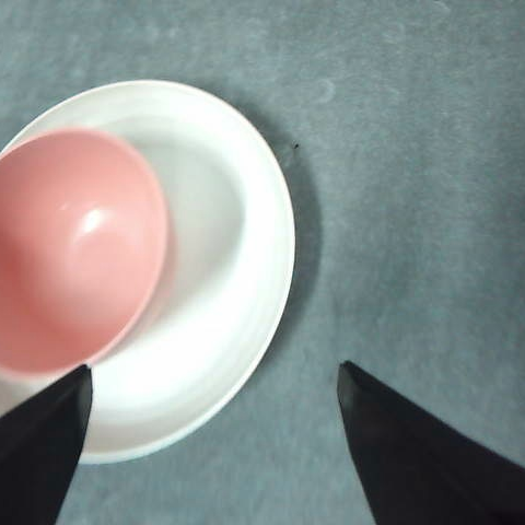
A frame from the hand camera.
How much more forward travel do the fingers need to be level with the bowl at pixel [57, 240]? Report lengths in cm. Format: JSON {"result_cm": 17.3}
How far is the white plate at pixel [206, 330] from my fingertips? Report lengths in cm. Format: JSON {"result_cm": 13.3}
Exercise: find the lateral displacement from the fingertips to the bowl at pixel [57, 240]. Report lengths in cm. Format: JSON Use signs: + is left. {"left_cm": 9.3}
